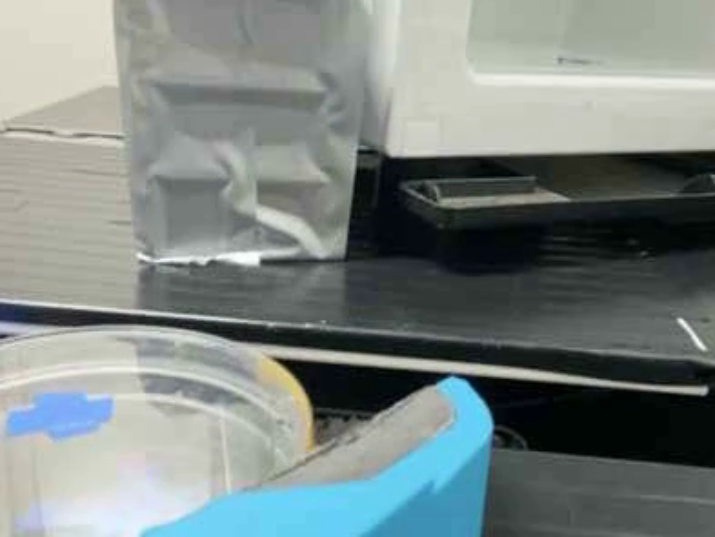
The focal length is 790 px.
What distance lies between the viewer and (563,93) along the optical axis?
1.201 feet

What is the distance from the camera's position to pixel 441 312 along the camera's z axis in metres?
0.290

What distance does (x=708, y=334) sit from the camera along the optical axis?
0.283 meters

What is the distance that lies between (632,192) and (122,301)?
25.5 cm

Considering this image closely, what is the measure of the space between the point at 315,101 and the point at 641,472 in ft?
0.617

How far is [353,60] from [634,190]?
0.573 feet

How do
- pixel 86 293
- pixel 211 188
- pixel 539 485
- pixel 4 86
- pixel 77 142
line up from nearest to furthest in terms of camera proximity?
pixel 539 485 → pixel 86 293 → pixel 211 188 → pixel 77 142 → pixel 4 86

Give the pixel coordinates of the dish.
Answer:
[161, 437]

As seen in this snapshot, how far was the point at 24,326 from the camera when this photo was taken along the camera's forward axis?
0.922ft

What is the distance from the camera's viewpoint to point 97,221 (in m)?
0.372

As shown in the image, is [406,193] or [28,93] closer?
[406,193]

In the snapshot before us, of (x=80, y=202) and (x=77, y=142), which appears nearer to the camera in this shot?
(x=80, y=202)

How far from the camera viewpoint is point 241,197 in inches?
12.65

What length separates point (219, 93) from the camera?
30.6 centimetres

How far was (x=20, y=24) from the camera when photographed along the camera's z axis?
43.61 inches

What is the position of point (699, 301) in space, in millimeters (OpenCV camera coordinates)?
(134, 13, 312)

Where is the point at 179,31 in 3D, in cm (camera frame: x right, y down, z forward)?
(-6.5, -8.7, 29.7)

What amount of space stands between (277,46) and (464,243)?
0.411 feet
